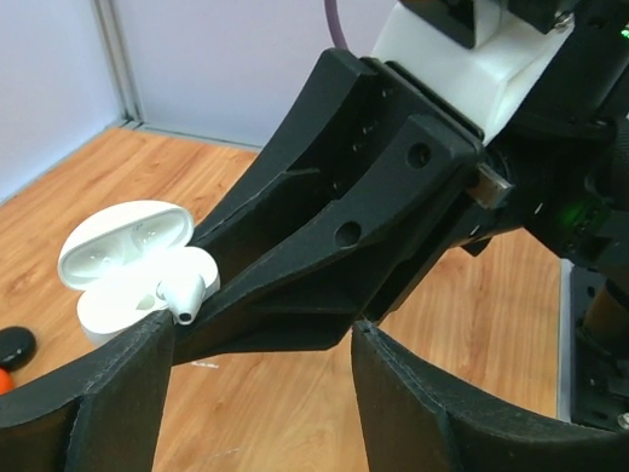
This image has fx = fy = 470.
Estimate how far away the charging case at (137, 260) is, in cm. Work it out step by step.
Real span ≈ 4.3 cm
Edges: (75, 288), (190, 238)
Span in pixels = √((190 − 75)² + (288 − 238)²) = 125 px
Depth = focal length × real span / span in pixels = 470 × 4.3 / 125 = 16.2 cm
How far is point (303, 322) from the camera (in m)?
0.196
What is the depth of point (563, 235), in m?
0.244
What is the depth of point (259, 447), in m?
0.379
